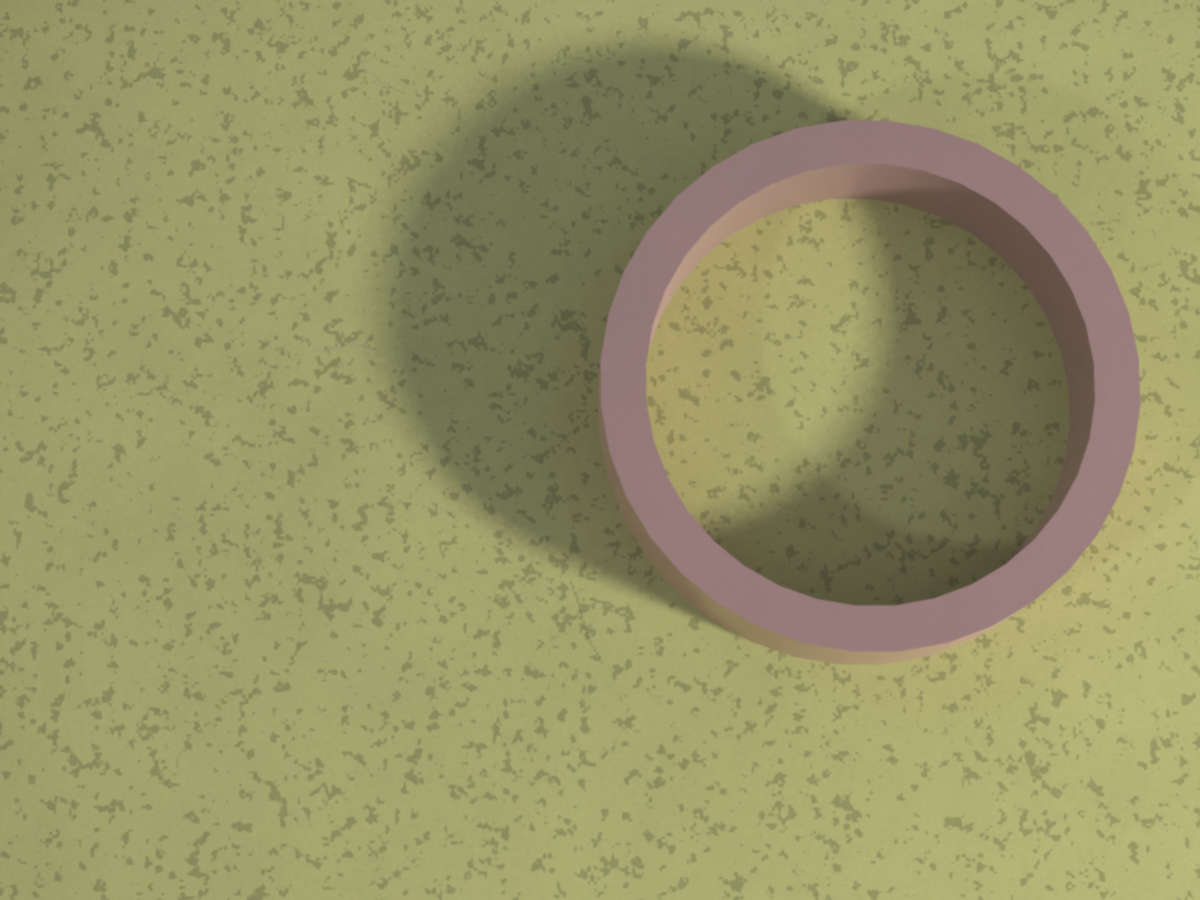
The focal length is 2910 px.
Quick one: depth of the spot at column 723, row 576, in m?
Close to 0.485 m.
the depth at the spot at column 869, row 156, in m?
0.497 m, roughly.
How far into the scene is the spot at column 443, row 74, counting from the camera, in m?
Roughly 0.523 m.
Between the spot at column 443, row 74 and the spot at column 869, row 156, how far is it, in m?
0.080 m or so.
distance camera the spot at column 1100, row 453
Measure in m.
Around 0.490 m.
Roughly how far is the spot at column 865, row 418 from the spot at column 1100, row 453 in the actual scene, in m?
Best guess: 0.045 m.
Estimate, in the real 3D scene, the distance from the spot at column 686, row 244 to the spot at column 705, row 542. Measure in m.
Around 0.051 m, point to point.
What's the camera's distance to the spot at column 705, row 542, in m?
Maybe 0.486 m.
